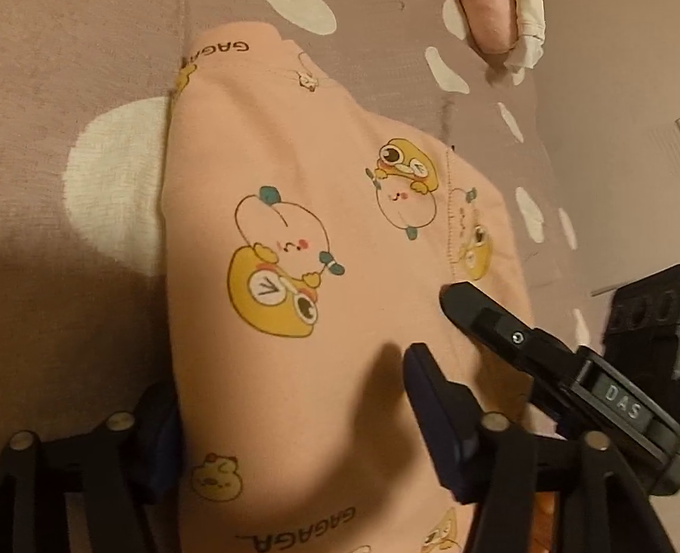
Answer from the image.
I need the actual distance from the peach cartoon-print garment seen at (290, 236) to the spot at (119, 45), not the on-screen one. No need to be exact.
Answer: Approximately 11 cm
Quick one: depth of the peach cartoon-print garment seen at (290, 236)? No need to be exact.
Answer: Approximately 11 cm
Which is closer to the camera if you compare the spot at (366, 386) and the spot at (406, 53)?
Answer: The spot at (366, 386)
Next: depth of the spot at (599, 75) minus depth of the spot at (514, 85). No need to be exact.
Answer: Approximately 24 cm
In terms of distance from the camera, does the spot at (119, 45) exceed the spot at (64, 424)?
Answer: Yes
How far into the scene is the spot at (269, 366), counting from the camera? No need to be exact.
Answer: Approximately 9 cm
